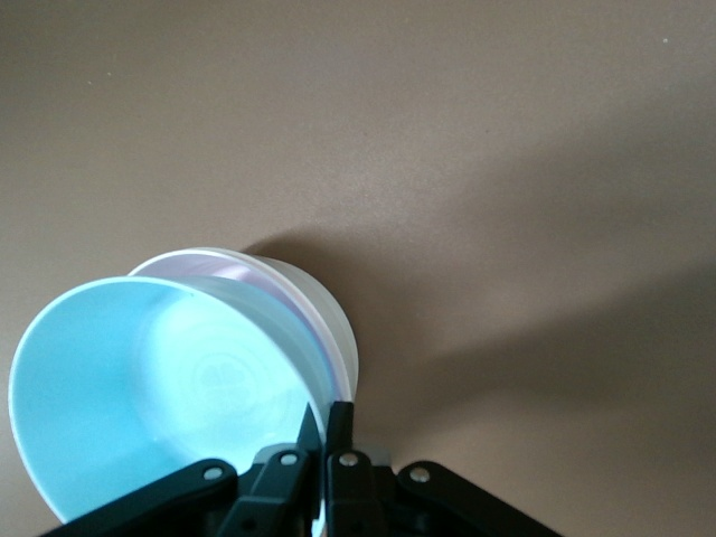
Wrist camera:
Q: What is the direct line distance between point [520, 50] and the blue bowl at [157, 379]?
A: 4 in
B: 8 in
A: B
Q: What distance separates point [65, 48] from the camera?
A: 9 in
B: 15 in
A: A
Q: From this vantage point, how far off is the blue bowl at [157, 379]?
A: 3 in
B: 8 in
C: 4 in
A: B
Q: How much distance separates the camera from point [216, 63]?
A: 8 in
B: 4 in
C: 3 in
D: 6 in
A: A
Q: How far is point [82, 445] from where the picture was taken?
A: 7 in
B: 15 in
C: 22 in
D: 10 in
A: A
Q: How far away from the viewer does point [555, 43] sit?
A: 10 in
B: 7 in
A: B
